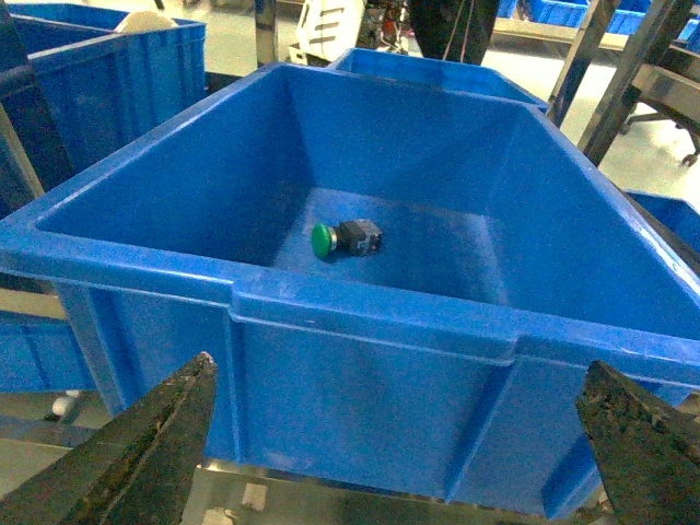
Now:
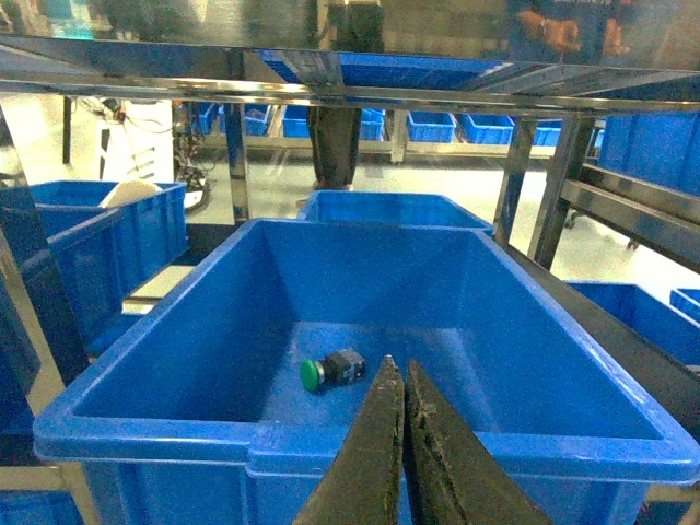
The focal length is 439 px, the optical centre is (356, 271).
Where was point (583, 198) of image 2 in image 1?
[659, 87]
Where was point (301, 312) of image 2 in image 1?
[319, 176]
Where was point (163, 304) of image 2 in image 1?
[160, 131]
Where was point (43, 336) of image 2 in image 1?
[26, 154]
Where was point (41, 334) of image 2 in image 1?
[23, 151]
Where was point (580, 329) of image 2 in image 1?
[638, 218]
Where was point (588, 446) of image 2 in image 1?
[636, 339]
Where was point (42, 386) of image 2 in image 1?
hidden
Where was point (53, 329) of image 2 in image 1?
[38, 148]
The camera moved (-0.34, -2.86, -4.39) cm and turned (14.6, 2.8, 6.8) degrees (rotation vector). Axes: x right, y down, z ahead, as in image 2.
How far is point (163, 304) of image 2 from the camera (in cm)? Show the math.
Same point in image 1: (160, 131)
Lens distortion: small
With the camera's turn undone = (160, 131) rotated by (-14.6, -2.8, -6.8) degrees = (134, 270)
Disparity in y = 270 − 304 = -34 px
Pixels from centre = 270 − 271 = -1 px
Depth = (focal length × move down − pixels from centre × move ahead) / disparity = (439 × (-2.86) − (-1) × (-4.39)) / (-34) = (-1255.54 − 4.39) / (-34) = -1259.93 / (-34) = 37.1 cm
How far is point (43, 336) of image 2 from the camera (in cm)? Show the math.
Same point in image 1: (26, 154)
Lens distortion: small
With the camera's turn undone = (26, 154) rotated by (-14.6, -2.8, -6.8) degrees = (-6, 307)
Disparity in x = -6 − 43 = -49 px
Pixels from centre = -6 − 356 = -362 px
Depth = (focal length × move right − pixels from centre × move ahead) / disparity = (439 × (-0.34) − (-362) × (-4.39)) / (-49) = (-149.26 − 1589.18) / (-49) = -1738.44 / (-49) = 35.5 cm
